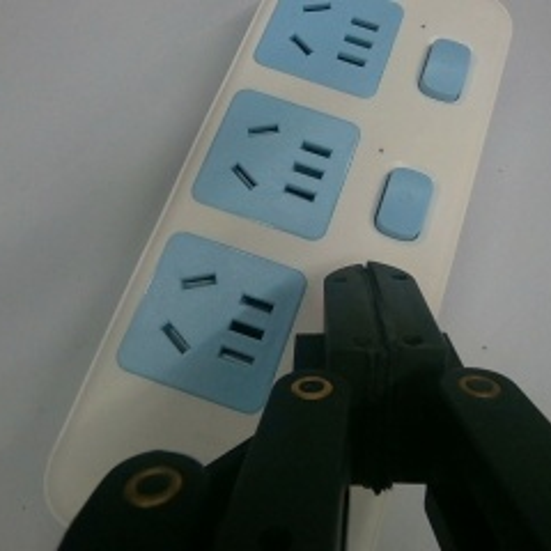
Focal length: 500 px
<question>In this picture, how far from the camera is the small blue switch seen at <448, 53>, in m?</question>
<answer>Looks like 0.137 m.</answer>
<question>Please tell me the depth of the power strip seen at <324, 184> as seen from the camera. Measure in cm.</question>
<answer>I'd say 12.5 cm.</answer>
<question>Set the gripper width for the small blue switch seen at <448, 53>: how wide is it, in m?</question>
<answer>Somewhere near 0.011 m.</answer>
